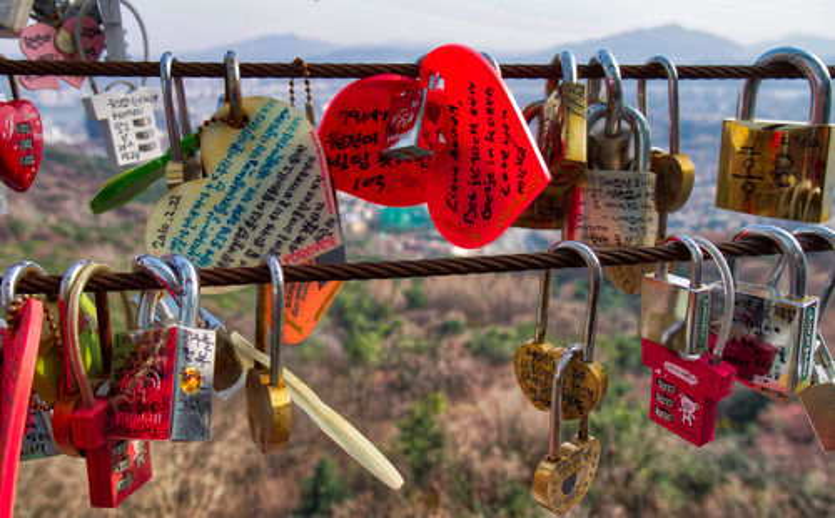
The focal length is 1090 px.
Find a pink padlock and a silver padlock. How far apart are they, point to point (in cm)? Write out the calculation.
Pink padlock: at (692, 373), depth ≈ 42.4 cm
Silver padlock: at (774, 325), depth ≈ 42.2 cm
Difference across the image ≈ 3.7 cm
Depth difference = 42.4 - 42.2 = 0.2 cm
Total distance = sqrt(difference across the image^2 + depth difference^2) = sqrt(3.7^2 + 0.2^2) = 3.7 cm
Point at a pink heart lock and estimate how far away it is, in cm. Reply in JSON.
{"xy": [478, 149], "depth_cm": 42.4}
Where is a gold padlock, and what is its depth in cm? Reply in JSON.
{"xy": [271, 380], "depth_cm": 38.4}
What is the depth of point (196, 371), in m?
0.366
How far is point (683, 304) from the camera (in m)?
0.423
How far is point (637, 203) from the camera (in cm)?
46.4
